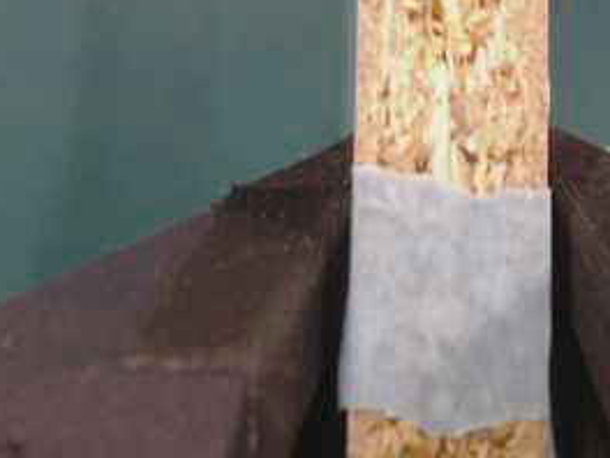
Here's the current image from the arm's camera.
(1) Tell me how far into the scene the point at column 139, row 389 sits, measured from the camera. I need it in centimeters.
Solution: 8.1
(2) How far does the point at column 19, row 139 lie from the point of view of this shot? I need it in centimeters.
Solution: 19.5
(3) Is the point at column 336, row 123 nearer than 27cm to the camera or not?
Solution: Yes.
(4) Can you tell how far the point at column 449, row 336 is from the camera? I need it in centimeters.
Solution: 12.8
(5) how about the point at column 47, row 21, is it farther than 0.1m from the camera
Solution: Yes.
